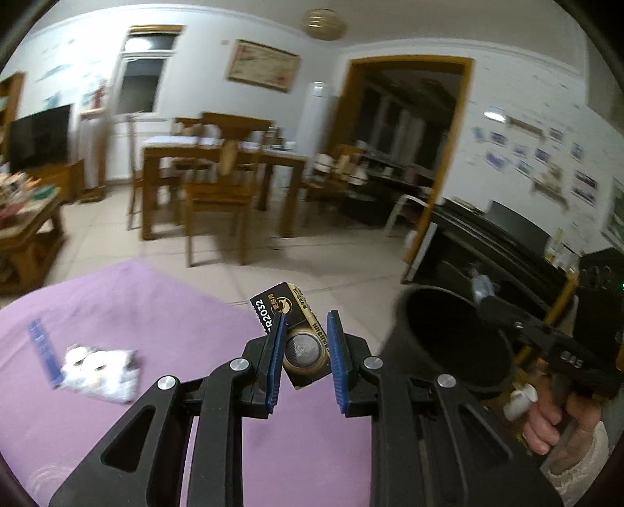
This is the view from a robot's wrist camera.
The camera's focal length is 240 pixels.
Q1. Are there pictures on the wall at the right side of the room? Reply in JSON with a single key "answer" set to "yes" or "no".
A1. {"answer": "yes"}

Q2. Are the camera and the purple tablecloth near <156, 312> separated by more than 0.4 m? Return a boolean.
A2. false

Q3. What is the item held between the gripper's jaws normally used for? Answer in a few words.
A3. Powering small electronic devices

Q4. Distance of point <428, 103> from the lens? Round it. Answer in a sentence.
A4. I'd say 3.5 m.

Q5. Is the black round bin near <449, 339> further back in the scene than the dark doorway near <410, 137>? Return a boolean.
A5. false

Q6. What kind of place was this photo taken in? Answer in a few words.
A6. A room in a home

